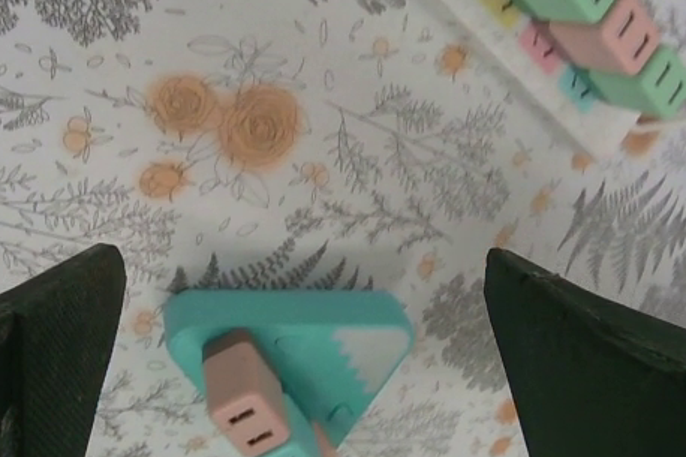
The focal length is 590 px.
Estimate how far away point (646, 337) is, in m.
0.09
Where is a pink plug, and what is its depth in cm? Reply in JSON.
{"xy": [244, 391], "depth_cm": 25.9}
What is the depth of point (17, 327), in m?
0.10
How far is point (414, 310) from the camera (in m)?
0.39
